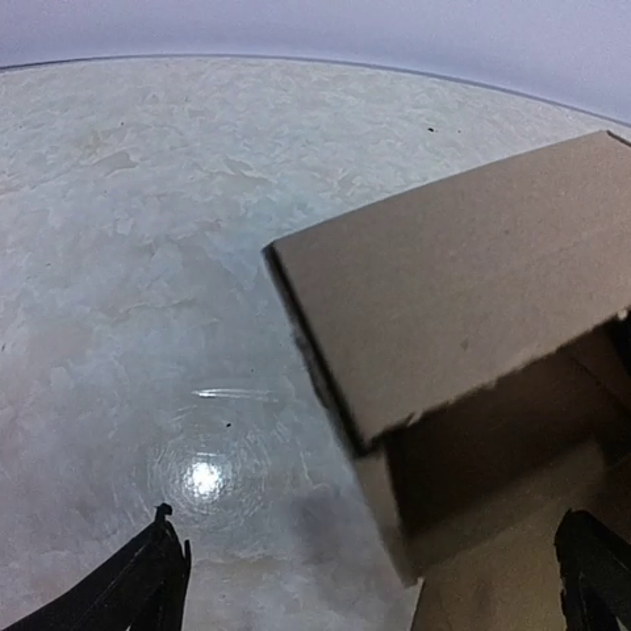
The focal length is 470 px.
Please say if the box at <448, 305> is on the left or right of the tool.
right
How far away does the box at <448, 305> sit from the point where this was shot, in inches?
Close to 3.0 in.
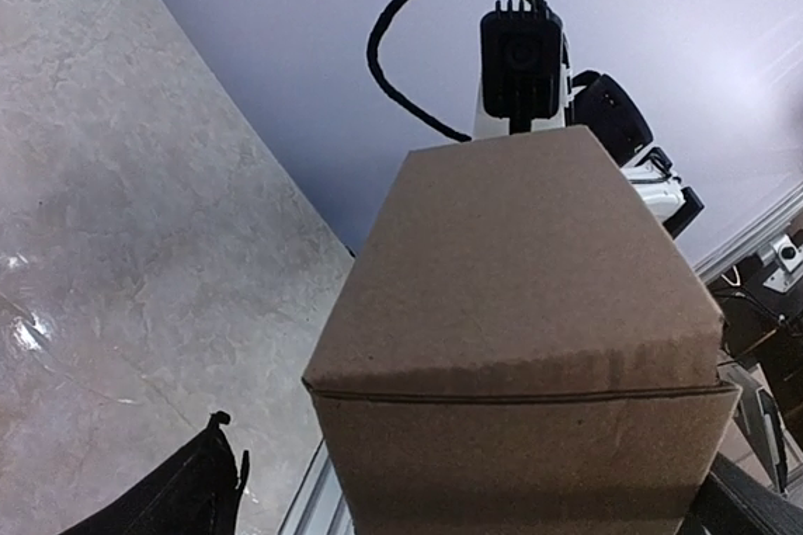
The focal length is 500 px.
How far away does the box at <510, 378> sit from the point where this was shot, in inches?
Close to 2.3 in.
